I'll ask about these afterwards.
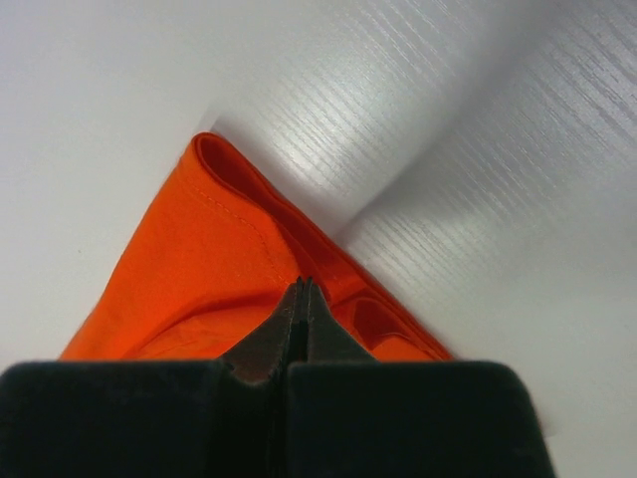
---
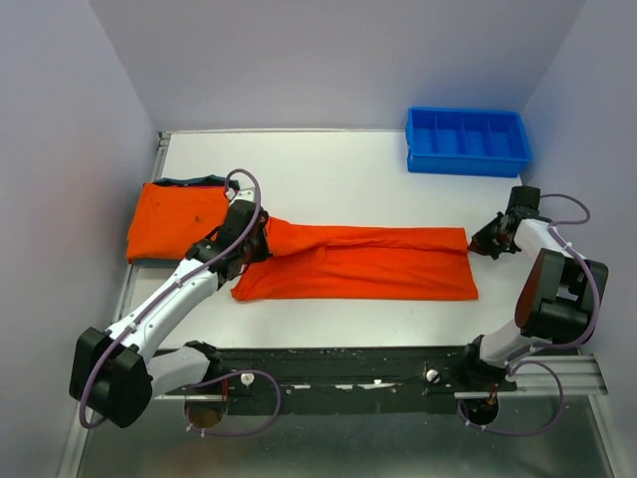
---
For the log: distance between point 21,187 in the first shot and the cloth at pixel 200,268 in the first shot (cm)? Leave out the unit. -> 13.1
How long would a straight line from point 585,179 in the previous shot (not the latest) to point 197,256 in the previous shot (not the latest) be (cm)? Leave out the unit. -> 16.4
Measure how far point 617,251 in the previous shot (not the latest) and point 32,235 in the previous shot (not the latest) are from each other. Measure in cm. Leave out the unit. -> 31.5
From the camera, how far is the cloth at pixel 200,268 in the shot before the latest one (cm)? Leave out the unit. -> 19.7
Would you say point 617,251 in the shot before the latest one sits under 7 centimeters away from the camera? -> no
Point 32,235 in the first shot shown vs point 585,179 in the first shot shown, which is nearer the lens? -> point 585,179 in the first shot shown
